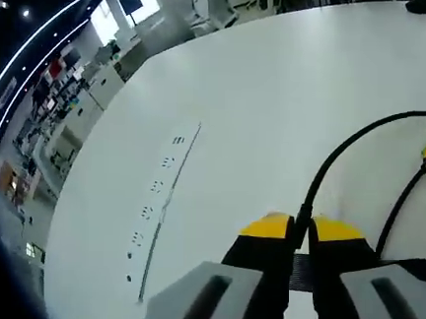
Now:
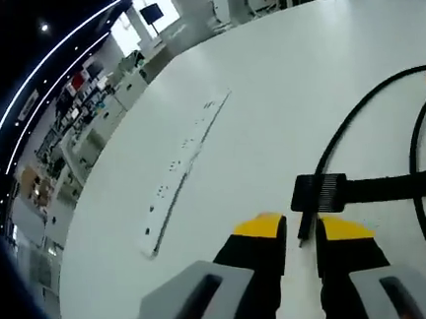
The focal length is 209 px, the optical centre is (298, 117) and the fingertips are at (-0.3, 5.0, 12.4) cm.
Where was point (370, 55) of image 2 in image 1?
[357, 85]
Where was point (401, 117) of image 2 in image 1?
[384, 175]
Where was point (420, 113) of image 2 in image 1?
[408, 185]
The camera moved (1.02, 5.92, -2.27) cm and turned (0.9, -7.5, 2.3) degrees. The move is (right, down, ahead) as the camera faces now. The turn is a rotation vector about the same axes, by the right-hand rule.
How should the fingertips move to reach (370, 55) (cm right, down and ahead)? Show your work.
Same point in image 1: (357, 85)
Lens distortion: too large to triangulate
Depth ≈ 27.5 cm
Right of the camera ≈ 10.3 cm
Down from the camera ≈ -8.8 cm
Offset = (right, down, depth) - fingertips = (10.3, -8.8, 27.5) - (-0.3, 5.0, 12.4) = (10.6, -13.8, 15.1) cm
Between the fingers? no
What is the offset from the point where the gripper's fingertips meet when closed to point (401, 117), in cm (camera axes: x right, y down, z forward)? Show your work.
Same point in image 1: (384, 175)
Lens distortion: too large to triangulate
Depth ≈ 18.5 cm
Right of the camera ≈ 10.1 cm
Down from the camera ≈ 0.1 cm
Offset = (right, down, depth) - fingertips = (10.1, 0.1, 18.5) - (-0.3, 5.0, 12.4) = (10.4, -4.9, 6.1) cm
Between the fingers? no
